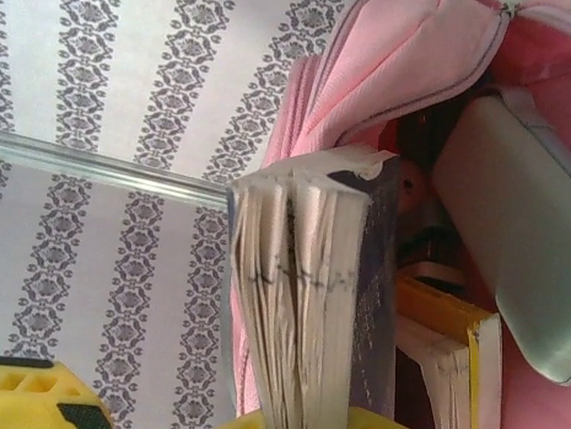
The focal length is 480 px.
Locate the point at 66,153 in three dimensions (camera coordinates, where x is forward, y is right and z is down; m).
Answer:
(0.913, -0.401, -0.112)

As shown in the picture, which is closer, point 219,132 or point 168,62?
point 168,62

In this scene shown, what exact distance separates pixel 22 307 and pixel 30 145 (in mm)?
295

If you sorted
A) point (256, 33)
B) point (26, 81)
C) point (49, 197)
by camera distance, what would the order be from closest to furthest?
point (256, 33), point (26, 81), point (49, 197)

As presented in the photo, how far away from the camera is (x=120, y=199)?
945 mm

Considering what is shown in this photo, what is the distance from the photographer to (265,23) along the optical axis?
67.0 cm

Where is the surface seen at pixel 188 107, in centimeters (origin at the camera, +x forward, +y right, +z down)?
(81.5, -15.8, -17.4)

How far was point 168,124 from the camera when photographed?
853mm

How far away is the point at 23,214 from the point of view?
0.857 meters

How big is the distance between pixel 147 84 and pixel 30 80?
7.10 inches

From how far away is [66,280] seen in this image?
83.4 cm

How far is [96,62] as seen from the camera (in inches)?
29.03

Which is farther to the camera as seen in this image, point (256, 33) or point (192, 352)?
point (192, 352)

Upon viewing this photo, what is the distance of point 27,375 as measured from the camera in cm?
18.9

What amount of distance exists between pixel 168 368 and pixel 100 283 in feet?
0.630

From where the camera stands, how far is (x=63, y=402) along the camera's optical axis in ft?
0.577

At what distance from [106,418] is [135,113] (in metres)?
0.719
